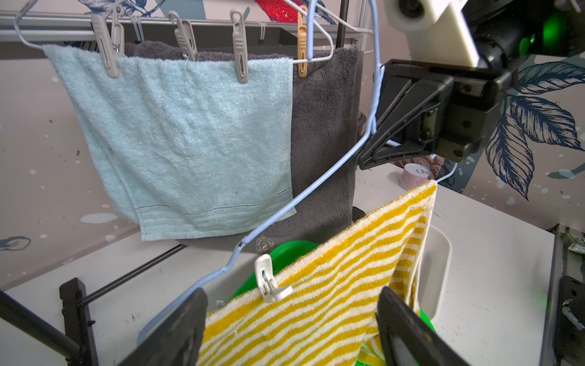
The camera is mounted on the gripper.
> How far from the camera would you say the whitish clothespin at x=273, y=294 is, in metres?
0.158 metres
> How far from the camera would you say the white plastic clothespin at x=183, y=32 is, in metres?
0.255 metres
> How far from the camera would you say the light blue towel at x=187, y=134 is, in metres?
0.284 metres
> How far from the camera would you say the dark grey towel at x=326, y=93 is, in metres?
0.308 metres
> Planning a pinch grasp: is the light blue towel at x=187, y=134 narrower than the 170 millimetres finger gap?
no
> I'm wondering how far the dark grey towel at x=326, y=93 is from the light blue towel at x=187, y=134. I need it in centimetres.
20.6 centimetres
